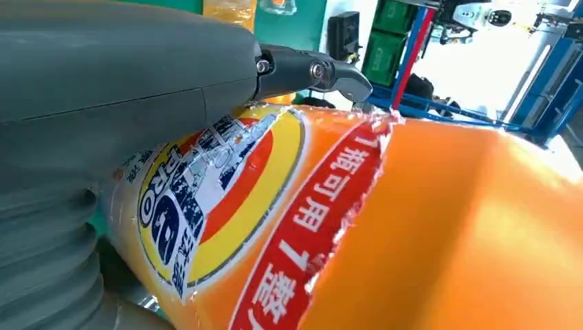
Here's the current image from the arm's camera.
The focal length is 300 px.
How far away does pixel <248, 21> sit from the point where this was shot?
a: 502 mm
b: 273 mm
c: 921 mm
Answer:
a
